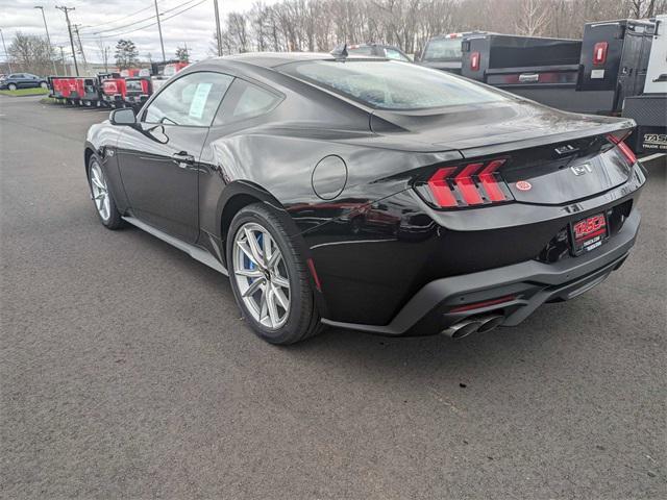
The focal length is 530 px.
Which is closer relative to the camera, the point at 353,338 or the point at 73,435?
the point at 73,435

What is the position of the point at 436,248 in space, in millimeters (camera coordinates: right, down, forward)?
(400, -6, 2066)

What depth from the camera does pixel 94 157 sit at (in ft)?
16.2

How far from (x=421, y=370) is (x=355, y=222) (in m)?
0.90

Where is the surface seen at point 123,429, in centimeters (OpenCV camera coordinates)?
(-89, 77, 226)

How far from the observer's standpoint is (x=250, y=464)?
2049 millimetres

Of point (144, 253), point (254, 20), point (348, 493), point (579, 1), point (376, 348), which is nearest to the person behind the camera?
point (348, 493)

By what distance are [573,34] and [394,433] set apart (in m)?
37.8

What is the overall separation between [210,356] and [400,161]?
4.85ft

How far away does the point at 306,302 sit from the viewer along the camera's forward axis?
260 centimetres

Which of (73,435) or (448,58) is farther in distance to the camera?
(448,58)

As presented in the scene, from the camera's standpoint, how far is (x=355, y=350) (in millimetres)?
2855

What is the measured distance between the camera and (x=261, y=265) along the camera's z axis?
2871mm

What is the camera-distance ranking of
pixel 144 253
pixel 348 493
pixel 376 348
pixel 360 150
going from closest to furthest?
pixel 348 493 < pixel 360 150 < pixel 376 348 < pixel 144 253

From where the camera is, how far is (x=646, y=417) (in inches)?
88.6

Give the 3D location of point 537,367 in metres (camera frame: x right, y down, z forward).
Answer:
(1.02, 0.59, 2.65)

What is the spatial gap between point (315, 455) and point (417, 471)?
0.40 m

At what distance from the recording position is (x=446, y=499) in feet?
6.11

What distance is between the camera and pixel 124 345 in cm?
294

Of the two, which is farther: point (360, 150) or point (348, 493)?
point (360, 150)

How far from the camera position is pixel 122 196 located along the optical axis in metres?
4.46

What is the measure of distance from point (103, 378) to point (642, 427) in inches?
96.7

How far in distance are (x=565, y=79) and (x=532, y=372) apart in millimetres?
7779
